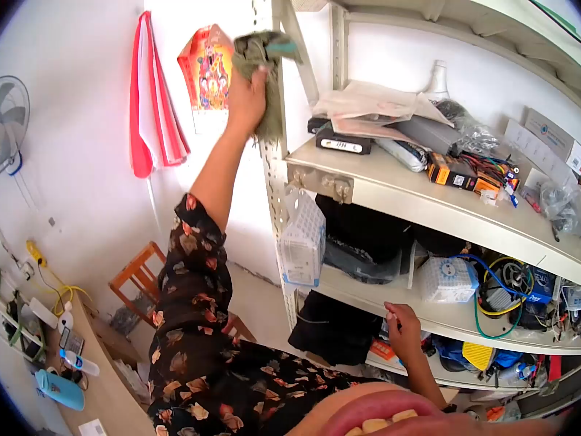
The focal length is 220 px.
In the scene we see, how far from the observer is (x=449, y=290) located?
19.26 inches

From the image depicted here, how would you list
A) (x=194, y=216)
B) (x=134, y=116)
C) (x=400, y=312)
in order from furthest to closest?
(x=134, y=116) > (x=400, y=312) > (x=194, y=216)

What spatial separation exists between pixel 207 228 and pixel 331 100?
1.255 feet

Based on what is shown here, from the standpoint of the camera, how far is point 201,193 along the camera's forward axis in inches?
12.45

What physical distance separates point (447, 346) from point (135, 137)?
6.314 feet

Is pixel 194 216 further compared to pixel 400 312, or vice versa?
pixel 400 312

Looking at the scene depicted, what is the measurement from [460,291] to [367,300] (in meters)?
0.287

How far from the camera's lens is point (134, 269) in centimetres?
90.0

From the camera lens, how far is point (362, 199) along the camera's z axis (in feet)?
1.230

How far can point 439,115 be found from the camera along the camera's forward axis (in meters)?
0.396

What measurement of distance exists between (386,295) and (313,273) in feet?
0.805

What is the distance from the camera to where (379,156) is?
428 millimetres

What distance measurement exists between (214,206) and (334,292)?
428mm

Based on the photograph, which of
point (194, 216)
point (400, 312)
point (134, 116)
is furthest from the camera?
point (134, 116)

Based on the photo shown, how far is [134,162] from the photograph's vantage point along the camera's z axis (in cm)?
110.7

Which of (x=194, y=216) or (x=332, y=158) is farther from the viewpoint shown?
(x=332, y=158)

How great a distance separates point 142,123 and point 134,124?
2.58 inches

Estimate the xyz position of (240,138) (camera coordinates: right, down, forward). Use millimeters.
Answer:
(-75, -118, 314)

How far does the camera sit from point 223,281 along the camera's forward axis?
0.364 meters

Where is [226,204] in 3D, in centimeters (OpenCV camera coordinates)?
(-10.1, -2.1, 34.4)

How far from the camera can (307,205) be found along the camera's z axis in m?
0.483

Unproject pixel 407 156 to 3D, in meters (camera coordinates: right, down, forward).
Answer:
(0.219, -0.114, 0.367)
